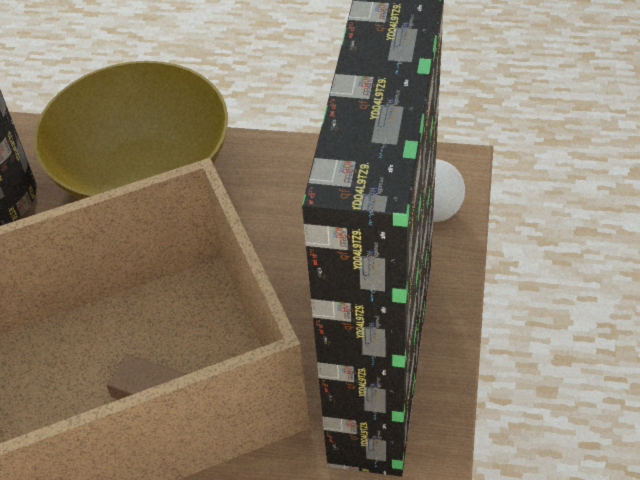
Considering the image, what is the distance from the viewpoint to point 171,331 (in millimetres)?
900

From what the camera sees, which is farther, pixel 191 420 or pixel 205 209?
pixel 205 209

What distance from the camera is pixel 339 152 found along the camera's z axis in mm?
601

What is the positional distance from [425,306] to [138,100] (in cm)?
36.8

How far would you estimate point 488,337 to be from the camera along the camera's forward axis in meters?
1.92

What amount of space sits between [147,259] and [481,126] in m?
1.47

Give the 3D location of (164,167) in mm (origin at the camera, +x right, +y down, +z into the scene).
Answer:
(-150, -70, 1021)

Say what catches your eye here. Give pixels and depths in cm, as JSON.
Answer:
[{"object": "bowl", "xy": [129, 126], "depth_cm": 105.3}]

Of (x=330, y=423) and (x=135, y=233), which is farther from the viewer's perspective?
(x=135, y=233)

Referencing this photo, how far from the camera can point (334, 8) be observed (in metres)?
2.54

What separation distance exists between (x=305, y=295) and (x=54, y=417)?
0.764ft

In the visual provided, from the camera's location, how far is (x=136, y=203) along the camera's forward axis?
2.813 feet

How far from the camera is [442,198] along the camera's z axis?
92.5 centimetres

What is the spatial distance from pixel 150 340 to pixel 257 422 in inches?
5.73

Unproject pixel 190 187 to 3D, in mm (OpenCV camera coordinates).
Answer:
(-106, -43, 869)

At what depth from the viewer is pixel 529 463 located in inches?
69.32

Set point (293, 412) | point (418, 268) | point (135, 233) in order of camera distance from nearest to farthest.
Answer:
point (418, 268) → point (293, 412) → point (135, 233)

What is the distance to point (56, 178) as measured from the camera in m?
0.94
